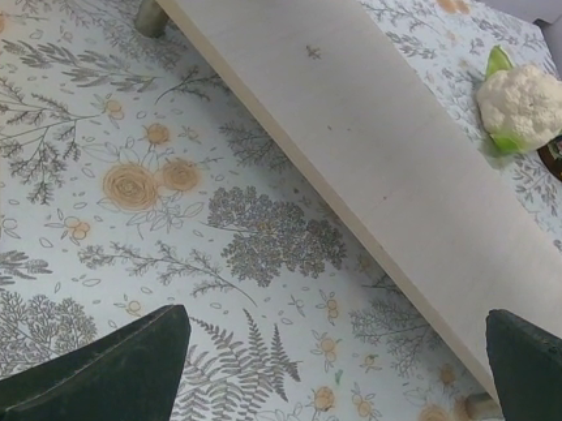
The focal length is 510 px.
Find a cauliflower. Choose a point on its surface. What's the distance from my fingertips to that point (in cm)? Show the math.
Where the fingertips would meet: pixel (335, 319), depth ≈ 14.9 cm
Cauliflower: pixel (523, 102), depth ≈ 63.2 cm
Ahead = object depth - fingertip depth = 63.2 - 14.9 = 48.3 cm
Right of the fingertips ≈ 22.9 cm
Down from the fingertips ≈ -21.1 cm
Distance = sqrt(ahead^2 + right^2 + down^2) = sqrt(48.3^2 + 22.9^2 + (-21.1)^2) = 57.5 cm
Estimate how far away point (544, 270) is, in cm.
52.2
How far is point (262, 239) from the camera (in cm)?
43.0
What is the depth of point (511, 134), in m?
0.65
